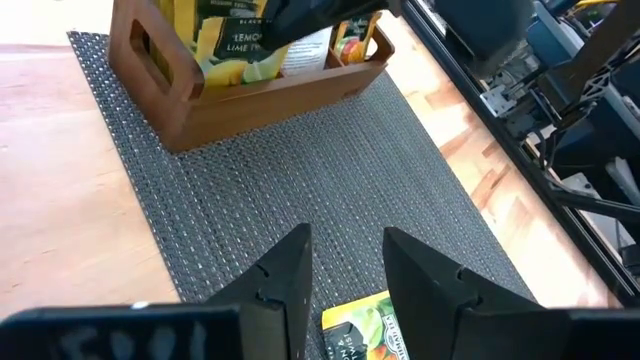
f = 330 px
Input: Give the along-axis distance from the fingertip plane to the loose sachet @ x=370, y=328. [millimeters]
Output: About 79 millimeters.
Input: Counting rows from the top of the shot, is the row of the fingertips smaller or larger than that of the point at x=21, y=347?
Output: The row number is smaller for the fingertips.
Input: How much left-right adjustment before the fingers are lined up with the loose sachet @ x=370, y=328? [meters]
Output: Maybe 0.023 meters right.
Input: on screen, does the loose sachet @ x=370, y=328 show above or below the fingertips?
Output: In the 2D image, the loose sachet @ x=370, y=328 is below the fingertips.
